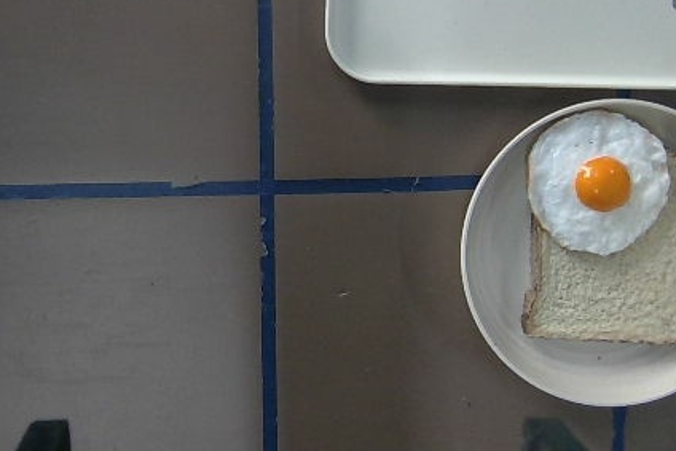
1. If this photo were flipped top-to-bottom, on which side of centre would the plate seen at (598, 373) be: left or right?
Right
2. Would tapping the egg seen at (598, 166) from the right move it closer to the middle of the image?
Yes
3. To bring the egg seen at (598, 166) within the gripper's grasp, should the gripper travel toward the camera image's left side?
No
